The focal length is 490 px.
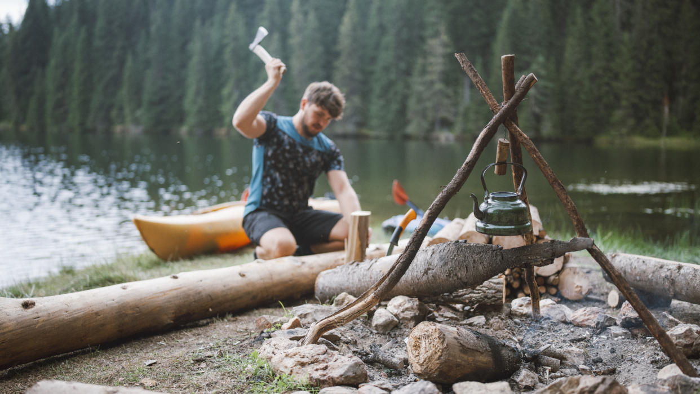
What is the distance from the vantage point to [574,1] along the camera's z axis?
1092 inches

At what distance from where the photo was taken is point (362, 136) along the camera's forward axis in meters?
32.0

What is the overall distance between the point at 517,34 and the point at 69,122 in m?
37.1

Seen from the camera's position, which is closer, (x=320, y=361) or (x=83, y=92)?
(x=320, y=361)

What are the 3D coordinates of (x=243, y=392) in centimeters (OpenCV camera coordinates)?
(-47, 86, 217)

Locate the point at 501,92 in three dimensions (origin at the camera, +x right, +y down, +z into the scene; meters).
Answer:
(7.32, -5.07, 23.83)

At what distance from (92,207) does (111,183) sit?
4094 millimetres

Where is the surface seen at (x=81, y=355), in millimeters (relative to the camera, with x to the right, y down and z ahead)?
(-1451, 856, 2662)

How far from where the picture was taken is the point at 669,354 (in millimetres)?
2047

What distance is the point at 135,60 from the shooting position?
43000mm

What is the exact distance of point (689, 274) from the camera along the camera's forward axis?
2.78 m

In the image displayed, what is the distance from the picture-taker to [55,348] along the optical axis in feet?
8.35

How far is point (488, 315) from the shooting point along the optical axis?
2975 mm

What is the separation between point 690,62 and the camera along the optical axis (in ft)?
66.5

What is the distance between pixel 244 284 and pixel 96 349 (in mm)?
974

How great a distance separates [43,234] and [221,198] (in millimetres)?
4353

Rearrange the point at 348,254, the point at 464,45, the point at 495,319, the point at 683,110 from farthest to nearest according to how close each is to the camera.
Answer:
the point at 464,45
the point at 683,110
the point at 348,254
the point at 495,319

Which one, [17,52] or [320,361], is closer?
[320,361]

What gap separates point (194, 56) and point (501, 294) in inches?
1541

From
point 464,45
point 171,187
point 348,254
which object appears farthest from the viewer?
point 464,45

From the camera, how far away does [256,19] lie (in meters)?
38.6

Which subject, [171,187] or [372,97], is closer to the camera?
[171,187]

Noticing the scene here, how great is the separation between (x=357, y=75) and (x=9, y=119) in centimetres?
3340
